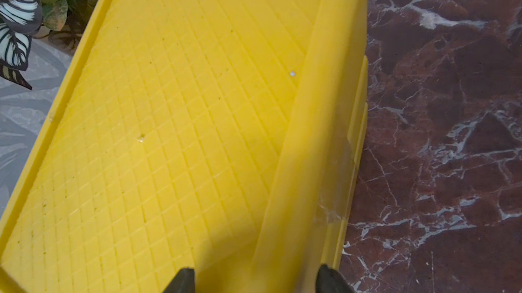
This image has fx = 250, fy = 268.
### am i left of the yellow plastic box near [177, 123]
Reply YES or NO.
NO.

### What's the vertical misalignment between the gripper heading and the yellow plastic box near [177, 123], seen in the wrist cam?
Estimate: 0.037 metres up.

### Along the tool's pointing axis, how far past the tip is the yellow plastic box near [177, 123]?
Approx. 0.052 metres.

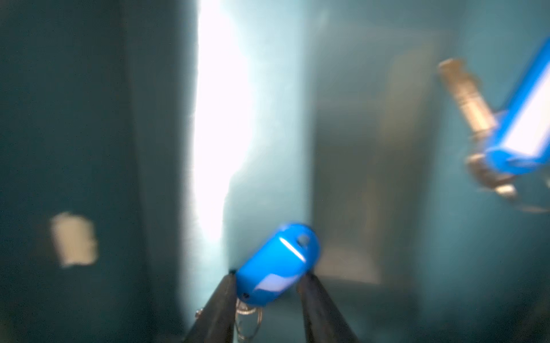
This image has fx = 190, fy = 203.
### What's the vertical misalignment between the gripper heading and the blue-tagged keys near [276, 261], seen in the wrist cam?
Estimate: 0.020 metres up.

